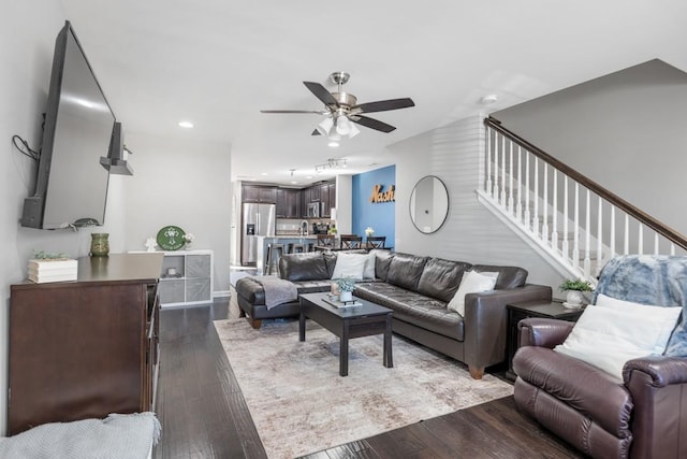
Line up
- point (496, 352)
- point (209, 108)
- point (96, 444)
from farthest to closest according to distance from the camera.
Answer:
point (209, 108) > point (496, 352) > point (96, 444)

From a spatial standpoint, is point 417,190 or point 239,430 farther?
point 417,190

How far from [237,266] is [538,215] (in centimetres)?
827

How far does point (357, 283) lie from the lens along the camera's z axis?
16.0 ft

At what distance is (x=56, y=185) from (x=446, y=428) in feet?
8.25

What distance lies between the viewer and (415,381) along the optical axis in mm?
2855

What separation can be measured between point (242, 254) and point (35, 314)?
9040 mm

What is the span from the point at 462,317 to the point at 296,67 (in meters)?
2.57

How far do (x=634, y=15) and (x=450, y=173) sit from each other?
8.65 feet

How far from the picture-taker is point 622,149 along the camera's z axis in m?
3.78

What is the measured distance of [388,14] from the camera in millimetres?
2236

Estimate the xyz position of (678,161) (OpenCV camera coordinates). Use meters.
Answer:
(3.17, -0.64, 3.35)

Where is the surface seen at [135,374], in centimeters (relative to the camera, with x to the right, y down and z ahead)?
(-91, 64, 156)

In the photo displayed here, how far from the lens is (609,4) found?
2.12 metres

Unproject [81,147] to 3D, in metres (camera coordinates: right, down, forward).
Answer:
(-1.42, -0.44, 1.92)

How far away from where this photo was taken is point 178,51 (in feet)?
8.93

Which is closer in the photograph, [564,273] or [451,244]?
[564,273]

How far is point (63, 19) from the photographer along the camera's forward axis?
88.0 inches

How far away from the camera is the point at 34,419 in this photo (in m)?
1.42

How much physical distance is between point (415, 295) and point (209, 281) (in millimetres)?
3160

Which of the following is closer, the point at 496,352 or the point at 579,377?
the point at 579,377

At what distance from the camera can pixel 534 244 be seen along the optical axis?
12.1 ft

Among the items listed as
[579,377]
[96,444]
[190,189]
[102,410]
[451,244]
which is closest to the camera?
[96,444]
